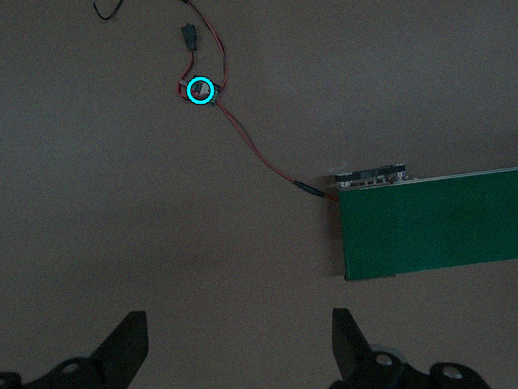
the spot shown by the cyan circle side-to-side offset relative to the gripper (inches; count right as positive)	-3.6
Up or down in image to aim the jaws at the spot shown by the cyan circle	up
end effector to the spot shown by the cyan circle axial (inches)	14.6
